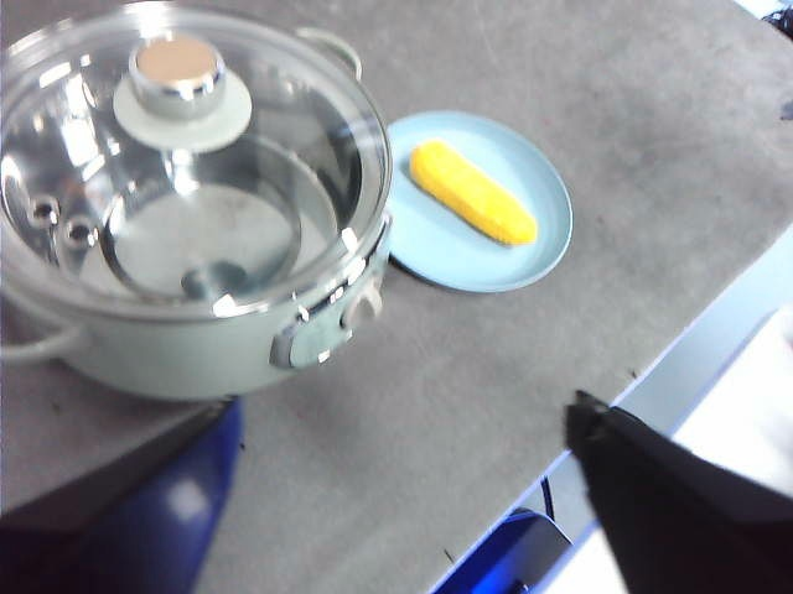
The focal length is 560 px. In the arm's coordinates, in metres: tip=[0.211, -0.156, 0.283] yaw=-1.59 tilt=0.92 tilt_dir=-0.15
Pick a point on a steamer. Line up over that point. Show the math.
Steamer: pixel (187, 359)
Going straight down, the gripper lands at: (332, 561)
Error right in the picture ~ -0.093 m
Error up in the picture ~ 0.089 m
Picture right, in the arm's axes = (cos(yaw), sin(yaw)) = (cos(-1.59), sin(-1.59)) = (-0.019, -1.000)
Picture up, in the arm's axes = (-sin(yaw), cos(yaw)) = (1.000, -0.019)
Move = error right * picture right + error up * picture up = -0.093 * (-0.019, -1.000) + 0.089 * (1.000, -0.019) = (0.091, 0.091) m
Goal = tip + move = (0.211, -0.156) + (0.091, 0.091) = (0.302, -0.065) m
Distance to move = sqrt(0.091**2 + 0.091**2) = 0.129 m
Lined up to begin with (within 0.02 m)? 0.129 >= 0.02, so no
